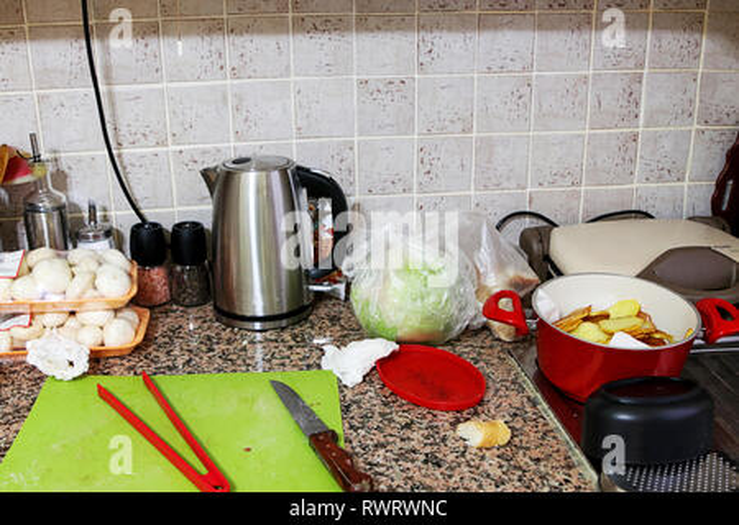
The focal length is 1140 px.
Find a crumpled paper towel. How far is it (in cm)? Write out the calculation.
Pixel: (355, 358)
Edges: (322, 368), (396, 345)
Apparent size = √((396 - 322)² + (368 - 345)²) = 77 px
Real size ≈ 9.9 cm
Depth = focal length · real size / apparent size = 1140 · 9.9 / 77 = 146.6 cm
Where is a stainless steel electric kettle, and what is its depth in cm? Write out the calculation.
Pixel: (265, 240)
Edges: (258, 328), (271, 156)
Apparent size = √((271 - 258)² + (328 - 156)²) = 172 px
Real size ≈ 23.3 cm
Depth = focal length · real size / apparent size = 1140 · 23.3 / 172 = 154.4 cm
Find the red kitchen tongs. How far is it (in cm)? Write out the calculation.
Pixel: (165, 448)
Edges: (99, 384), (227, 491)
Apparent size = √((227 - 99)² + (491 - 384)²) = 167 px
Real size ≈ 18.3 cm
Depth = focal length · real size / apparent size = 1140 · 18.3 / 167 = 124.9 cm
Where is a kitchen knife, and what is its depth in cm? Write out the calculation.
Pixel: (324, 442)
Edges: (275, 381), (363, 491)
Apparent size = √((363 - 275)² + (491 - 381)²) = 141 px
Real size ≈ 16.0 cm
Depth = focal length · real size / apparent size = 1140 · 16.0 / 141 = 129.4 cm
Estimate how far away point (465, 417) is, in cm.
137.3
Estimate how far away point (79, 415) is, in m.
1.380
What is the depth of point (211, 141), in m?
1.678
